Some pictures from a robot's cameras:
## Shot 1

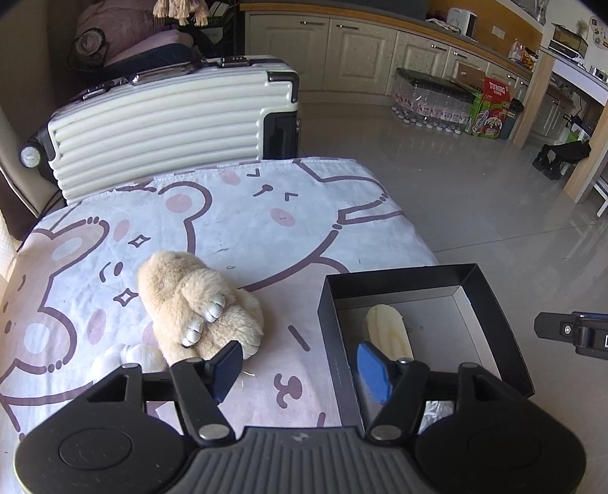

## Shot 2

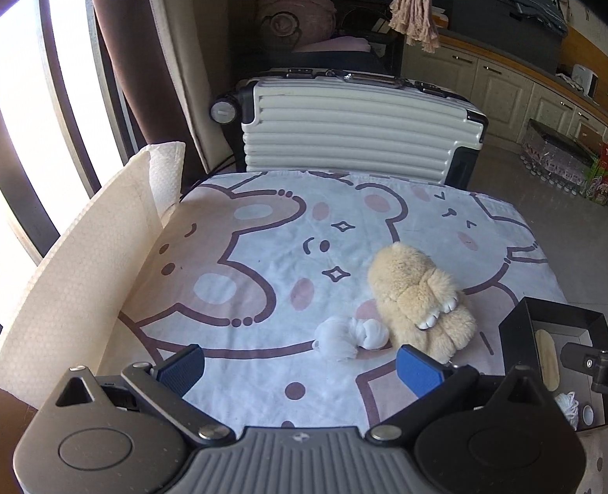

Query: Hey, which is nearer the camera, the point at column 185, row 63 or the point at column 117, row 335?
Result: the point at column 117, row 335
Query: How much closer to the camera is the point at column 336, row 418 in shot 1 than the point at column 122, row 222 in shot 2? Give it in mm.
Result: 103 mm
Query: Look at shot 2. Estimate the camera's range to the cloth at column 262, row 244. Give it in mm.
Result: 435 mm
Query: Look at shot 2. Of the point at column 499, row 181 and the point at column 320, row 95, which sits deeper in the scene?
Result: the point at column 499, row 181
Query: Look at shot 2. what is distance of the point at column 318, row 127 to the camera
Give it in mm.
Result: 510 mm
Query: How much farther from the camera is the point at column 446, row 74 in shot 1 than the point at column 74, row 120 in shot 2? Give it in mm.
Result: 964 mm
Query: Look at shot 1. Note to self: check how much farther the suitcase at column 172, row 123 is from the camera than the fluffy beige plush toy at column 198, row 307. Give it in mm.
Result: 184 mm
